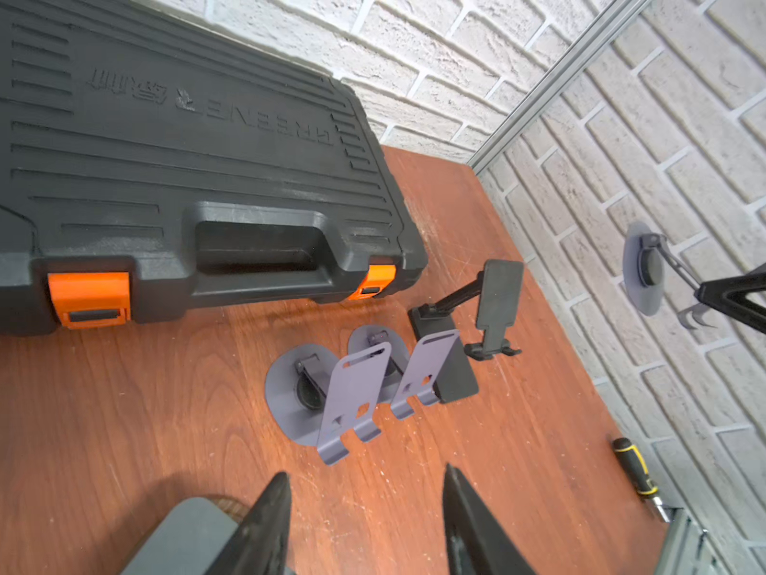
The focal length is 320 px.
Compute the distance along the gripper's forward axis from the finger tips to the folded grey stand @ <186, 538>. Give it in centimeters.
5
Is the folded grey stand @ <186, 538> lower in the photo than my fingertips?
yes
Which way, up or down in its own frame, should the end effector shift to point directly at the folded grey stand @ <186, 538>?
down
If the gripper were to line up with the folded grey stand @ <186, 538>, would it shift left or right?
left
